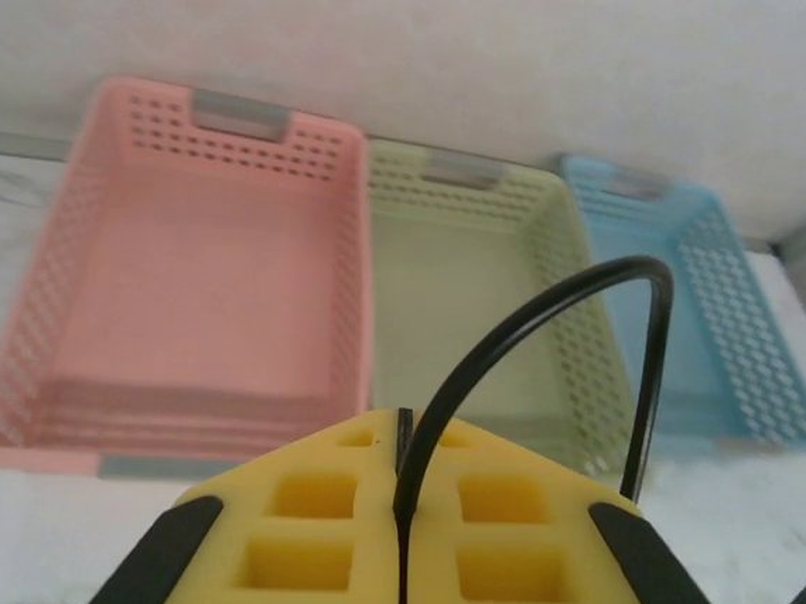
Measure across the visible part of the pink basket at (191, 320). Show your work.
Physical size: about 21.3 cm
Edges: (30, 267), (370, 314)
Size in pixels = sqrt((370 - 30)^2 + (314 - 267)^2) = 343 px
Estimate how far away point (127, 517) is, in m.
0.349
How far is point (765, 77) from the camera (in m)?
0.507
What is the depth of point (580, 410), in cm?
47.1
